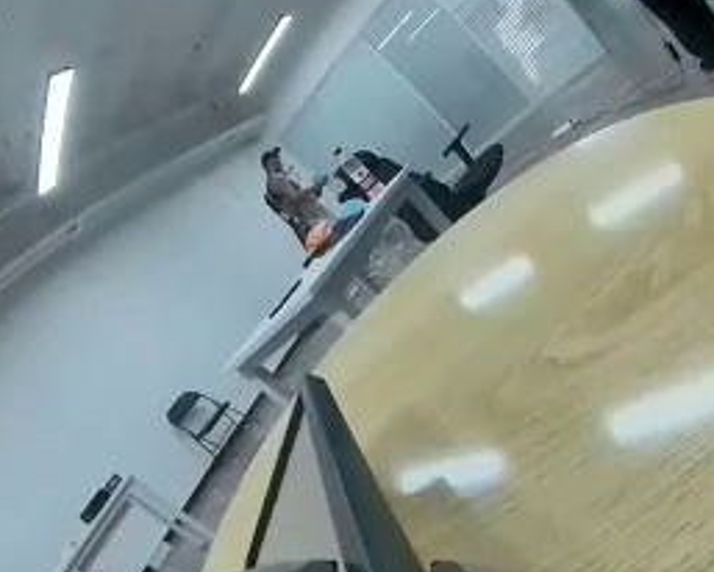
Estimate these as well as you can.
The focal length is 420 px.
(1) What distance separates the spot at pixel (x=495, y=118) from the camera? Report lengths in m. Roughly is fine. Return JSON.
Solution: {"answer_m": 5.36}
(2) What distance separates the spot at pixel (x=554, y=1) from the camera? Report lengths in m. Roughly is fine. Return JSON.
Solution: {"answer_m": 4.30}
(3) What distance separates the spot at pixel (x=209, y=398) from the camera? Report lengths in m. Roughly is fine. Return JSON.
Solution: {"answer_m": 4.32}
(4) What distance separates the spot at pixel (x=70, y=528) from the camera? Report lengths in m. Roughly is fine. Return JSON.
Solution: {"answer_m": 2.98}
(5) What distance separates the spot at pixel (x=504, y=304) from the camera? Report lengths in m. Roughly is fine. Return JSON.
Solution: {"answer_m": 0.28}
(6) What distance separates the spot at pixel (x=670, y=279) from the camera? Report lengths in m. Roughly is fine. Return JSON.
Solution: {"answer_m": 0.17}
